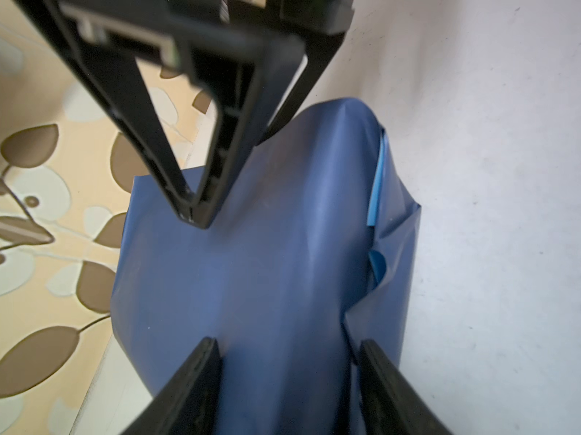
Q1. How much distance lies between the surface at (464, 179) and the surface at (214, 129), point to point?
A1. 13.6cm

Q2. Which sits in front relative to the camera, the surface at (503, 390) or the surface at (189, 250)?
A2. the surface at (503, 390)

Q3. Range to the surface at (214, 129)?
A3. 8.8cm

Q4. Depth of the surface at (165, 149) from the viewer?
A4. 11.1cm

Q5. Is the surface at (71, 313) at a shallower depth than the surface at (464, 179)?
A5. no

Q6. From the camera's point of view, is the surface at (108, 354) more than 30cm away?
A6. yes

